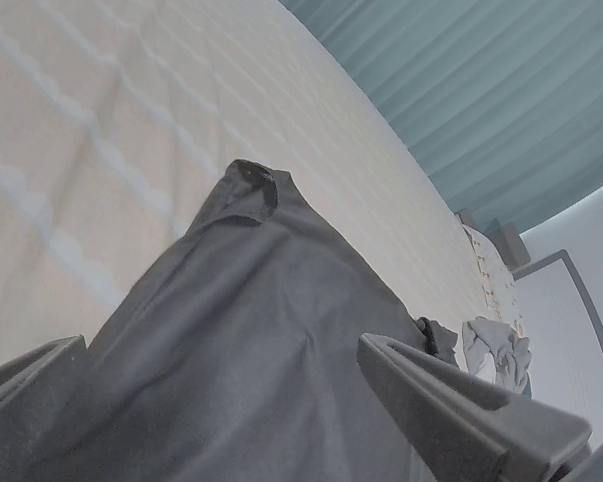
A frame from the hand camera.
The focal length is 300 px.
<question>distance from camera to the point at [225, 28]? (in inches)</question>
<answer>About 17.2 in</answer>
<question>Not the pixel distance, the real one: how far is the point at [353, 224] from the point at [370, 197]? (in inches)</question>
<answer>About 5.4 in</answer>
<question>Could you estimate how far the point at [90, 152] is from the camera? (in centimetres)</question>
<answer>About 16.4 cm</answer>
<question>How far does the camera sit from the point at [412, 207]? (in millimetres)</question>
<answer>About 805 mm</answer>
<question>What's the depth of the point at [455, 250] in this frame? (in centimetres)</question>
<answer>About 106.3 cm</answer>
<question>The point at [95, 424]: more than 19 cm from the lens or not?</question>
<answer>No</answer>
